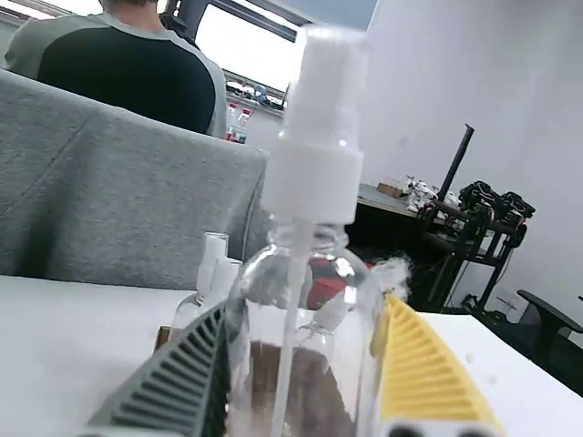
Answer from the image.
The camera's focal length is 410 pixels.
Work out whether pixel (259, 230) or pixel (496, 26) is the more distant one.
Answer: pixel (496, 26)
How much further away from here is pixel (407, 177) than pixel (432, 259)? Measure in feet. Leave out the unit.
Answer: 1.1
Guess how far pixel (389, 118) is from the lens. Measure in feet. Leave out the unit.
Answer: 6.8
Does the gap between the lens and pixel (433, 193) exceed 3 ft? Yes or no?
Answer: Yes.
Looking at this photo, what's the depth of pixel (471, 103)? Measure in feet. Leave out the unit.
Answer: 7.1
